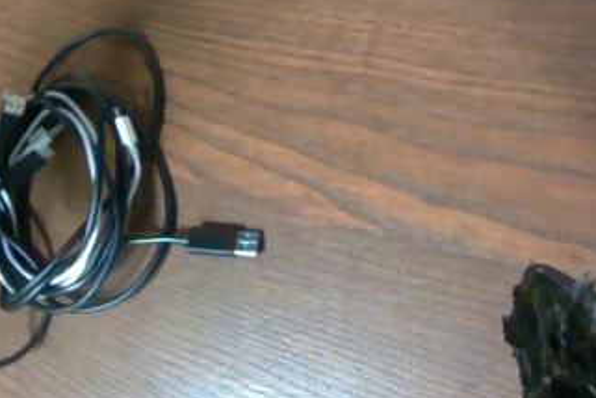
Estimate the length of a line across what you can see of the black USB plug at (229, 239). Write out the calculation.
Real size ≈ 4.3 cm
Edges: (188, 236), (264, 242)
Size in pixels = √((264 - 188)² + (242 - 236)²) = 76 px
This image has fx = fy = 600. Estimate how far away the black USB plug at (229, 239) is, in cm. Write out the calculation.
Depth = focal length · real size / size in pixels = 600 · 4.3 / 76 = 33.9 cm
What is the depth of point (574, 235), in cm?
26.2
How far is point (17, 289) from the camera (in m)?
0.357
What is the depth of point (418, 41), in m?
0.315
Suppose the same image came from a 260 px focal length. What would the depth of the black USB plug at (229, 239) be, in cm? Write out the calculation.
Depth = focal length · real size / size in pixels = 260 · 4.3 / 76 = 14.7 cm
